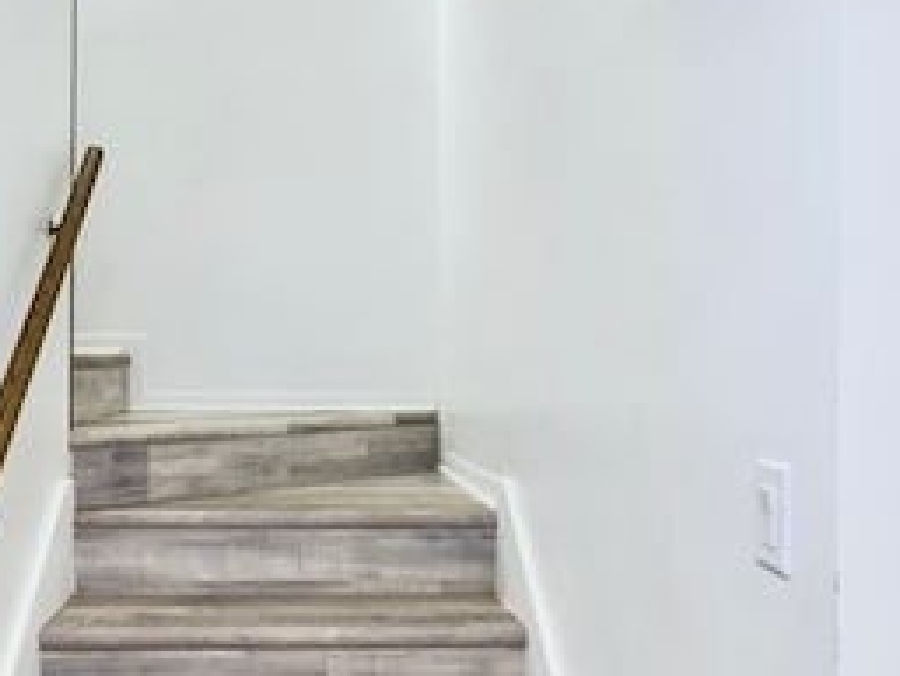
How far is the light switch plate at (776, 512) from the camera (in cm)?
119.4
